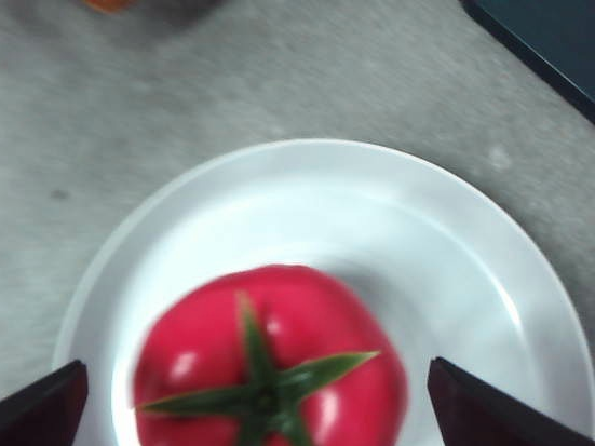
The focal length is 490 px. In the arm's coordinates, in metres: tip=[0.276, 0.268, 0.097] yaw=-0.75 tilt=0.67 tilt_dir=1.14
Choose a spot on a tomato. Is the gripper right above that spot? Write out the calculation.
Tomato: pixel (243, 445)
Spot straight below the gripper: (261, 374)
Offset right in the picture ~ -0.005 m
Offset up in the picture ~ -0.017 m
Picture right, in the arm's axes = (cos(yaw), sin(yaw)) = (cos(-0.75), sin(-0.75)) = (0.732, -0.682)
Picture up, in the arm's axes = (-sin(yaw), cos(yaw)) = (0.682, 0.732)
Move = offset right * picture right + offset up * picture up = -0.005 * (0.732, -0.682) + (-0.017) * (0.682, 0.732) = (-0.015, -0.009) m
Target = tip + move = (0.276, 0.268) + (-0.015, -0.009) = (0.261, 0.259) m
Distance to move = sqrt((-0.015)**2 + (-0.009)**2) = 0.017 m
Lined up (within 0.02 m)? 0.017 < 0.02, so yes
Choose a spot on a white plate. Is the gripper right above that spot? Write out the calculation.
White plate: pixel (459, 286)
Spot straight below the gripper: (261, 374)
Offset right in the picture ~ 0.058 m
Offset up in the picture ~ 0.033 m
Picture right, in the arm's axes = (cos(yaw), sin(yaw)) = (cos(-0.75), sin(-0.75)) = (0.732, -0.682)
Picture up, in the arm's axes = (-sin(yaw), cos(yaw)) = (0.682, 0.732)
Move = offset right * picture right + offset up * picture up = 0.058 * (0.732, -0.682) + 0.033 * (0.682, 0.732) = (0.065, -0.015) m
Target = tip + move = (0.276, 0.268) + (0.065, -0.015) = (0.341, 0.253) m
Distance to move = sqrt(0.065**2 + (-0.015)**2) = 0.067 m
Lined up (within 0.02 m)? 0.067 >= 0.02, so no
